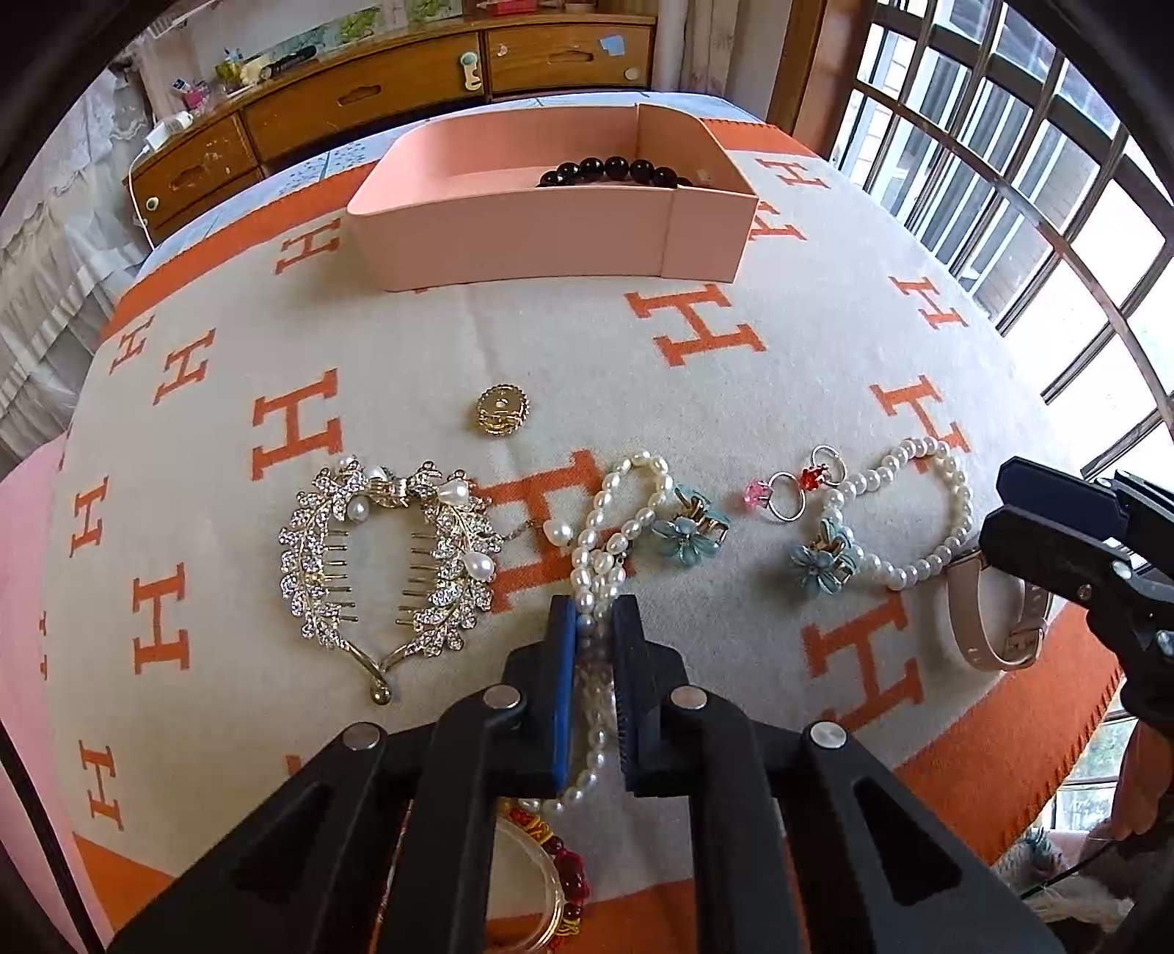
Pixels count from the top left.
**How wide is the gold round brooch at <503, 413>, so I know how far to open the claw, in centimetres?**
My estimate is 2.0 cm.

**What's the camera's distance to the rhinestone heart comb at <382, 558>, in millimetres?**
135 mm.

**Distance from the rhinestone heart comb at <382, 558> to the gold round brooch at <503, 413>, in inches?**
approx 2.5 in

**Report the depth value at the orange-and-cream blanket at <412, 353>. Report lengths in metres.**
Maybe 0.169 m.

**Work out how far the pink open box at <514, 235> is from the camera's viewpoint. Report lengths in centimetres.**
It's roughly 16.5 cm from the lens.

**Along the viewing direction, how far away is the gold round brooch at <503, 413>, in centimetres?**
I'd estimate 15.2 cm.

